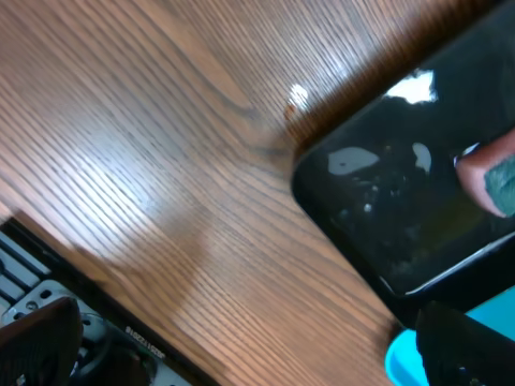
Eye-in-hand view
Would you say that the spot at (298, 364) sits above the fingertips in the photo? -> No.
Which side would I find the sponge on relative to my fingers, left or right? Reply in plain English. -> I'm going with right.
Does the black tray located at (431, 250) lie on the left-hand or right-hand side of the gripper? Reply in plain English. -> I'd say right.
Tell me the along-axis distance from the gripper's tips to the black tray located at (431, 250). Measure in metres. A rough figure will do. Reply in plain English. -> About 0.17 m.
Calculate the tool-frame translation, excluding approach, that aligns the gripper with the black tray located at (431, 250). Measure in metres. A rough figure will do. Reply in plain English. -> It's 0.15 m right and 0.10 m down.
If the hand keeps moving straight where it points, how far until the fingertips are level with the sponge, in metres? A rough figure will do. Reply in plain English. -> 0.15 m forward.
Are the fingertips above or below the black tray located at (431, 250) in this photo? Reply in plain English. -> The fingertips appear below the black tray located at (431, 250) in the photo.
